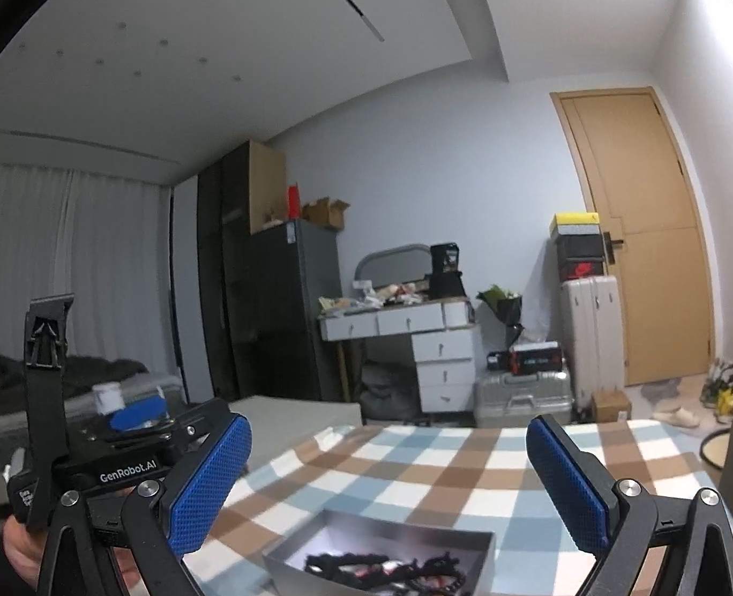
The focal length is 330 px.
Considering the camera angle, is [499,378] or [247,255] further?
[247,255]

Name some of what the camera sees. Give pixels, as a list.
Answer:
- black strands (387, 572)

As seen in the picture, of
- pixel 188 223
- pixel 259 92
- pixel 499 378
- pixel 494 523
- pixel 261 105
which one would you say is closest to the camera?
pixel 494 523

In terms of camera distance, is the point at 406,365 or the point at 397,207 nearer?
the point at 406,365

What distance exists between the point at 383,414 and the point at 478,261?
1173mm

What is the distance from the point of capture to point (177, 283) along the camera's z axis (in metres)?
2.97

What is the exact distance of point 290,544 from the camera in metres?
0.24

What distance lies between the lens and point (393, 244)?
2397 millimetres

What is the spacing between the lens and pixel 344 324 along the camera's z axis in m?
2.05

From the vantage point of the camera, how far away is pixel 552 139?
184.0 centimetres

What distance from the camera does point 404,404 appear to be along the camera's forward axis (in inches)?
77.50

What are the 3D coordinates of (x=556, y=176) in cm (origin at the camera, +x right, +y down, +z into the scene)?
(125.1, -83.9, 184.2)

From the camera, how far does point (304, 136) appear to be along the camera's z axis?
2805mm

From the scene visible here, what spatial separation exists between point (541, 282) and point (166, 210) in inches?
141.90

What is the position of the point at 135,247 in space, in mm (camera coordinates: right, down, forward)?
(-2406, -557, 2805)

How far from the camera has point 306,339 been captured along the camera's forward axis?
2.15 meters

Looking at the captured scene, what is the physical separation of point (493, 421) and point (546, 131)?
193.9 cm

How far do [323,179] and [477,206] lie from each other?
1325 millimetres
